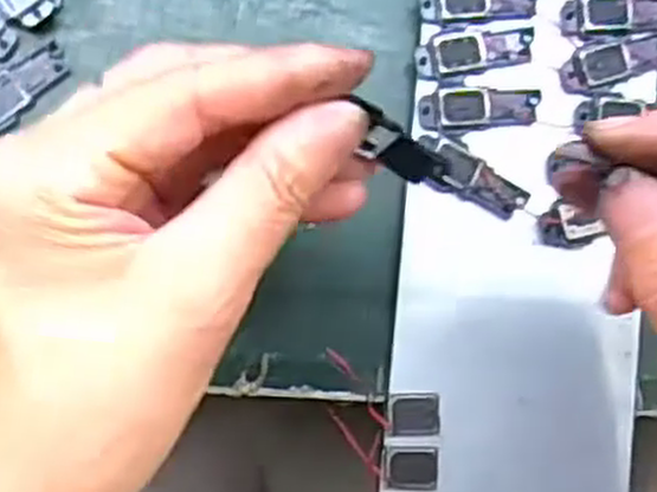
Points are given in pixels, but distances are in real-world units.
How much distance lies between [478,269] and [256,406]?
6.25 inches

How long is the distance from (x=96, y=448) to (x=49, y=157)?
0.208 ft

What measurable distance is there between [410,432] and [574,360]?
5.8 centimetres

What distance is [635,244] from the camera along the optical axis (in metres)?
0.212

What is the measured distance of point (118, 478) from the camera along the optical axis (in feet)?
0.682

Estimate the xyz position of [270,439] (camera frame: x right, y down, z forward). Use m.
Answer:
(-0.026, 0.088, 0.424)

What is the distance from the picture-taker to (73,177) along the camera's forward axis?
0.655 feet

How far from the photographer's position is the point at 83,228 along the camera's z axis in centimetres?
20.1

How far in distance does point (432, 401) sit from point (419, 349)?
0.017 metres

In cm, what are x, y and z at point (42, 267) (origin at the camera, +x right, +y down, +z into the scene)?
(-6.1, 0.5, 19.9)

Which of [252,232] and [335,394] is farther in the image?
[335,394]

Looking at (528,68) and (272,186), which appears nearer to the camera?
(272,186)

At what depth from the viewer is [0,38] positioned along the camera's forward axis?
0.298 metres

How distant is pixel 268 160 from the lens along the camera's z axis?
217mm

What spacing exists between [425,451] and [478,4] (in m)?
0.146

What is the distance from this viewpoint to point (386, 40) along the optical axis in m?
0.309

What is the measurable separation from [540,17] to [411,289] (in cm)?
10.0

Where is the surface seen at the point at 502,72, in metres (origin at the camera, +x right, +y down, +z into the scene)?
(0.057, -0.057, 0.307)

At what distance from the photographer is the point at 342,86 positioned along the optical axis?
22.2 cm

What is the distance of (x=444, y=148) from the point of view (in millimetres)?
300

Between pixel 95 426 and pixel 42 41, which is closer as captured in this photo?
pixel 95 426
